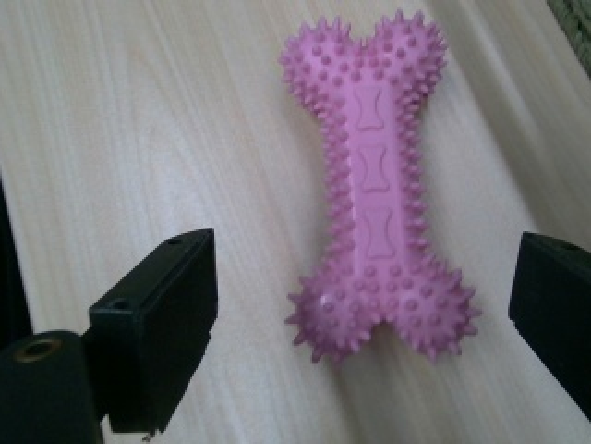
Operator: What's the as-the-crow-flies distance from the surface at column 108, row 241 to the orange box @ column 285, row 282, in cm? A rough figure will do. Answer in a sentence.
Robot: The camera can't see the orange box from here.
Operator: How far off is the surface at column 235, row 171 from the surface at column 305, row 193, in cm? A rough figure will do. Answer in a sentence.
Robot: The 3D distance between the surface at column 305, row 193 and the surface at column 235, row 171 comes to 3 cm.
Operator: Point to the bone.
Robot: column 373, row 185
